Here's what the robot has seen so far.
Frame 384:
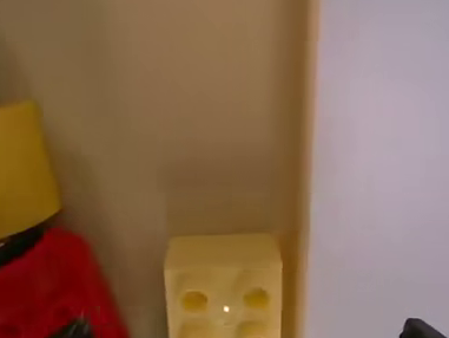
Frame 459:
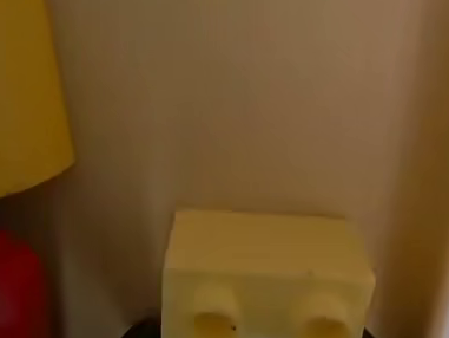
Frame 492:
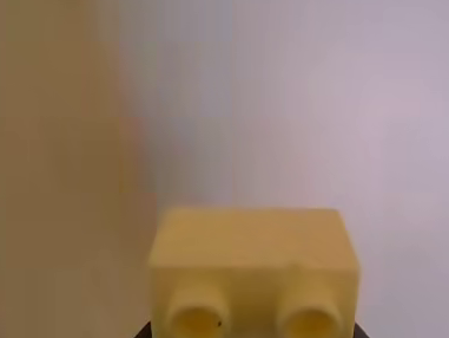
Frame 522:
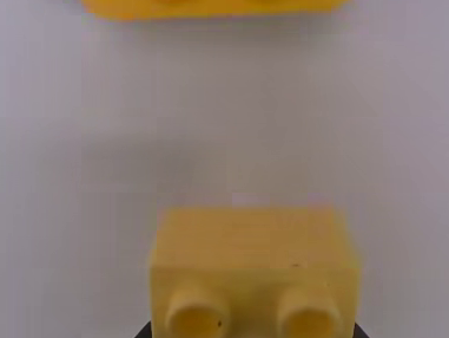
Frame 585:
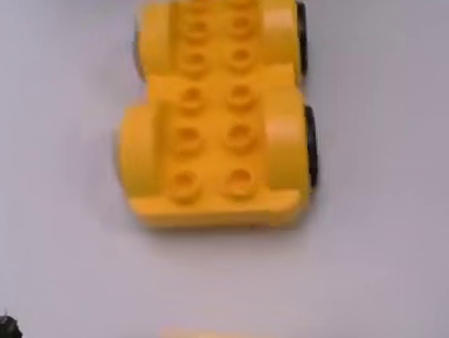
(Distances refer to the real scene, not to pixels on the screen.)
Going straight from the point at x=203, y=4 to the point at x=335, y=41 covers 0.06 meters.
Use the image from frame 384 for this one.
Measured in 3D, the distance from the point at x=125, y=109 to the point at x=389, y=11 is 0.08 meters.
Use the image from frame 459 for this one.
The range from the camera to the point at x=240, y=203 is 0.08 meters.
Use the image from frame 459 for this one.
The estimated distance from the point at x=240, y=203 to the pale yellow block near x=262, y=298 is 0.02 meters.
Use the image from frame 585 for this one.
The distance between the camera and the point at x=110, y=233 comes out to 0.16 meters.
